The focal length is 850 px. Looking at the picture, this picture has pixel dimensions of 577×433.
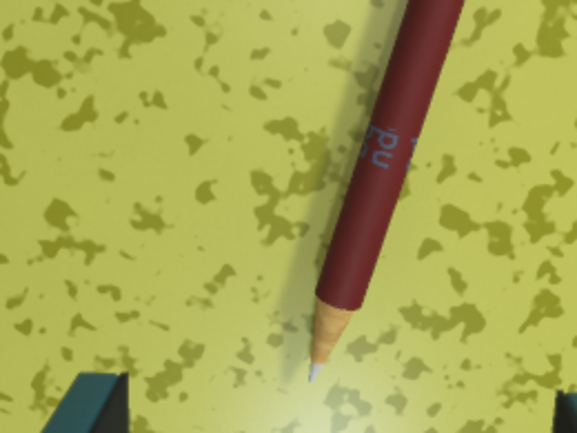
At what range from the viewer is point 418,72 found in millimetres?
205

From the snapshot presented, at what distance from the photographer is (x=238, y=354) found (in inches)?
9.71

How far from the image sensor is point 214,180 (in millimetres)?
230

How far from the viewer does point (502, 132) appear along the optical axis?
0.729ft

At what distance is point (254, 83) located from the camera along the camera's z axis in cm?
22.1

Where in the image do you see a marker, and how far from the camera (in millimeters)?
(396, 123), 209 millimeters

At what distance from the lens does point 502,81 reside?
218mm

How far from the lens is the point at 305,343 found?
24.5cm
